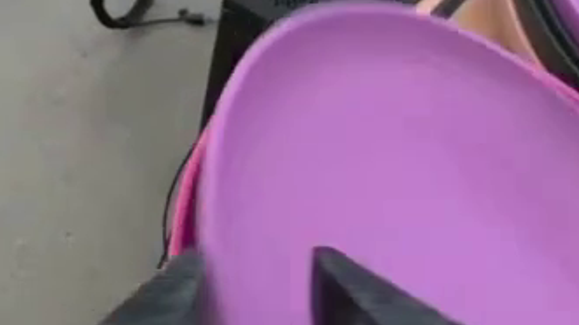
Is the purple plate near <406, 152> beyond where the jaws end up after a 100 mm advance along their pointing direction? no
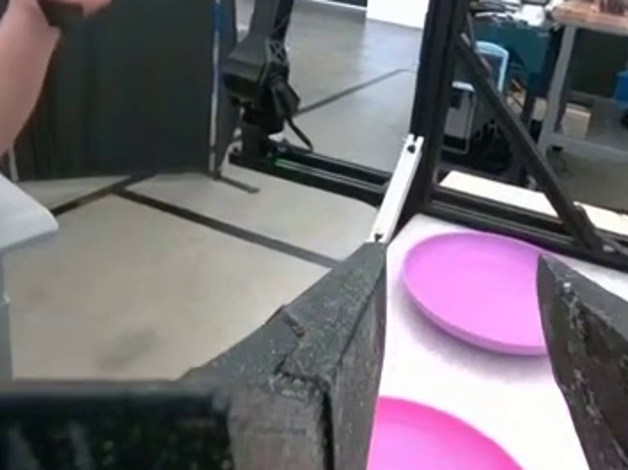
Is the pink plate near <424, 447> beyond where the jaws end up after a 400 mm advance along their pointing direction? no
